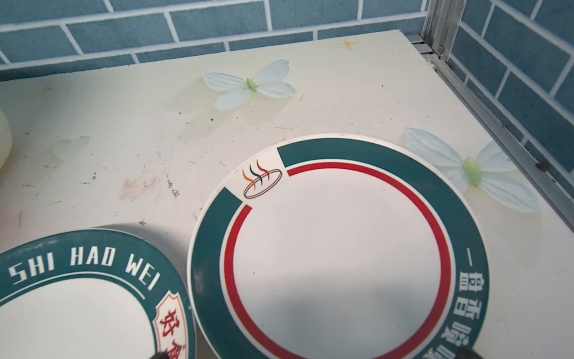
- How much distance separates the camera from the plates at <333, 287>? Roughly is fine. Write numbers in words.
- Seventeen centimetres.
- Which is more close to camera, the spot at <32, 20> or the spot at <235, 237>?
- The spot at <235, 237>.
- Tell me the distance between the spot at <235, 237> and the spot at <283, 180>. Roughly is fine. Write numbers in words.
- Six centimetres.
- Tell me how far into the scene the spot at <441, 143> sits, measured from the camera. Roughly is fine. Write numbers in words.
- Twenty-five centimetres.
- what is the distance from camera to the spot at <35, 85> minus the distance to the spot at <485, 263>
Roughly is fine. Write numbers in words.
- Twenty-three centimetres.
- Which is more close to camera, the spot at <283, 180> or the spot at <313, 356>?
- The spot at <313, 356>.
